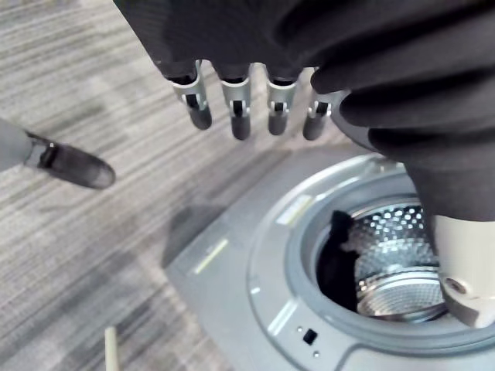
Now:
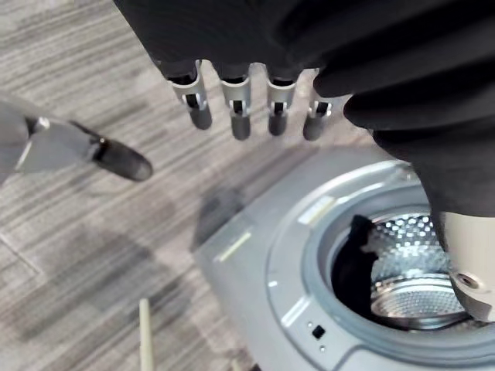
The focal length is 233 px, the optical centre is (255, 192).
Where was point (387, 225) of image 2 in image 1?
[366, 221]
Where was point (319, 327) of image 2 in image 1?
[310, 331]
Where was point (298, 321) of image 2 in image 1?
[287, 327]
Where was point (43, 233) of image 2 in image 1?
out of view
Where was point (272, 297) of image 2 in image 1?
[256, 306]
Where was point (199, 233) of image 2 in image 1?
[171, 247]
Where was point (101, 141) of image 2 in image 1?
[51, 145]
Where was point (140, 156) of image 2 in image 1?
[99, 161]
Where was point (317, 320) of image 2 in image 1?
[307, 323]
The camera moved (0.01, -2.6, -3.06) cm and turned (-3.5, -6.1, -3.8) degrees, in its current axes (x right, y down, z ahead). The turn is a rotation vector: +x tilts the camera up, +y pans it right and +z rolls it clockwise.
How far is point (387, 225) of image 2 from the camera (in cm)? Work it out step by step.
Same point in image 1: (366, 221)
Lens distortion: small
With the camera's turn undone = (366, 221) rotated by (3.5, 6.1, 3.8) degrees = (395, 216)
Disparity in y = 216 - 225 = -9 px, too small to triangulate
Depth ≈ 50.9 cm
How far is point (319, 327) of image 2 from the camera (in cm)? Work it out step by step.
Same point in image 1: (310, 331)
Lens distortion: small
With the camera's turn undone = (310, 331) rotated by (3.5, 6.1, 3.8) degrees = (326, 320)
Disparity in x = 326 - 319 = 7 px, too small to triangulate
Depth ≈ 32.0 cm
